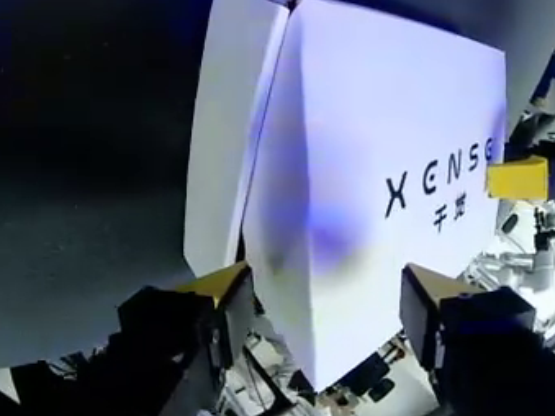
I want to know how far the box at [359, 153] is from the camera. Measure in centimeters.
Close to 10.6 centimetres.
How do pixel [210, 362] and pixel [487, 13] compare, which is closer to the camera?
The closer one is pixel [210, 362].
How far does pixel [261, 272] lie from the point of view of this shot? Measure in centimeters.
Estimated at 12.5 centimetres.
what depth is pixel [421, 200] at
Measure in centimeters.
Estimated at 13.8 centimetres.
